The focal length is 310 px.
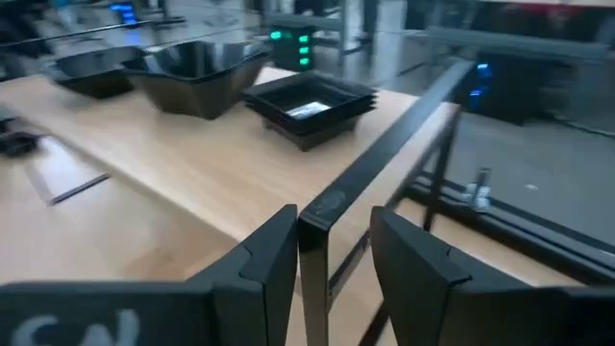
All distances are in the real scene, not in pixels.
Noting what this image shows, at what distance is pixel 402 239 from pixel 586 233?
2.041 m

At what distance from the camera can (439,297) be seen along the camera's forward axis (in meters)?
0.063

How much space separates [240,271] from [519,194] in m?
2.140

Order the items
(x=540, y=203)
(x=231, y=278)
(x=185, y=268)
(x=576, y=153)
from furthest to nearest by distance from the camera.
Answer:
1. (x=576, y=153)
2. (x=540, y=203)
3. (x=185, y=268)
4. (x=231, y=278)

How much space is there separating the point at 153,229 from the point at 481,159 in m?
2.212

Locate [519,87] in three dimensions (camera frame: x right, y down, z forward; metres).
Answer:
(1.818, -0.723, 2.656)

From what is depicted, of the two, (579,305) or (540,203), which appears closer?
(579,305)

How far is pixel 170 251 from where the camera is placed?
315 millimetres

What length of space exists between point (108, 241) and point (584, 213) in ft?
7.151

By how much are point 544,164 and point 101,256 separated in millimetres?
2481

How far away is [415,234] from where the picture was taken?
3.22 inches

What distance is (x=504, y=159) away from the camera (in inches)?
82.57

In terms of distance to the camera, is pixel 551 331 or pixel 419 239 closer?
pixel 551 331

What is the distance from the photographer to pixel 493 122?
8.297 ft

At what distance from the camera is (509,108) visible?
269.1 cm

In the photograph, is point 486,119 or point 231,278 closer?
point 231,278

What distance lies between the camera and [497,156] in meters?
2.130

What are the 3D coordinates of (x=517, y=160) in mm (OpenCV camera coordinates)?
(1414, -76, 2087)

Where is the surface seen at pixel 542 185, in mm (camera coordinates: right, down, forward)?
(1424, 78, 1876)

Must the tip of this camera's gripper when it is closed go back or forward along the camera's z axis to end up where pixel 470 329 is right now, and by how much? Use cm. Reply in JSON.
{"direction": "back", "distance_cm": 5.5}

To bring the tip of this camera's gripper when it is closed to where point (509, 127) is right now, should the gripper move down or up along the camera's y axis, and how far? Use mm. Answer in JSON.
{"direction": "up", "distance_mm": 376}

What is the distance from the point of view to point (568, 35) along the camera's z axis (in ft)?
8.113

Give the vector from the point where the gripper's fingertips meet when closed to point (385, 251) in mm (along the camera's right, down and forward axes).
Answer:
(12, 5, -18)

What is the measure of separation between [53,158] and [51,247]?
24.0 cm

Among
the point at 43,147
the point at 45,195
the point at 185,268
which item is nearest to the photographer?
the point at 185,268

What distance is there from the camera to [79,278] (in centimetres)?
31.5

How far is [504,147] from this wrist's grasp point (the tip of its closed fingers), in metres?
2.543
